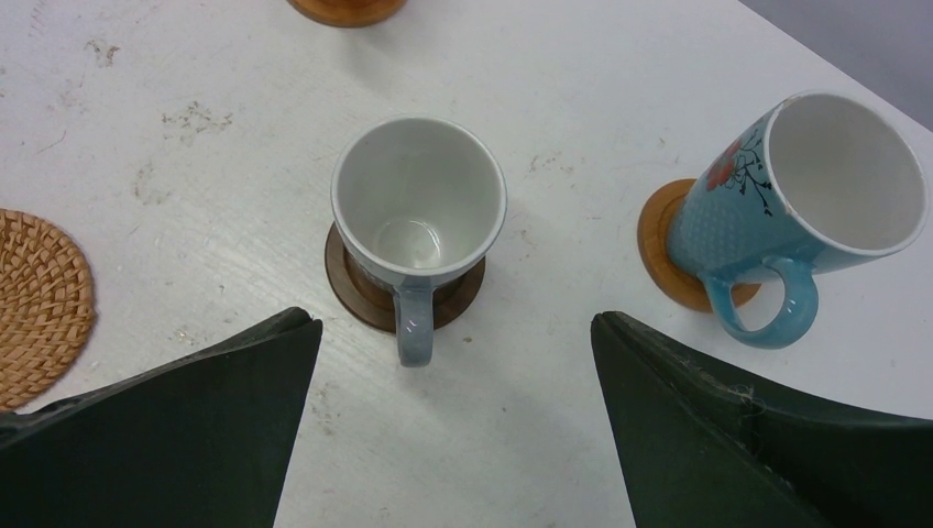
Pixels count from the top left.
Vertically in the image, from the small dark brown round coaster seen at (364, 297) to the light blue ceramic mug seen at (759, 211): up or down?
up
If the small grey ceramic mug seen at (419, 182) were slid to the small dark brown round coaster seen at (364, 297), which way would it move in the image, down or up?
down
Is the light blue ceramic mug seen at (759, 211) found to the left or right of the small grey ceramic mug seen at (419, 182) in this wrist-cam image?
right
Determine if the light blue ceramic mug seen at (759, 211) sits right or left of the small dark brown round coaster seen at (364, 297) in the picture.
right
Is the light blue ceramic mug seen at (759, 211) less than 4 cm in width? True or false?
false
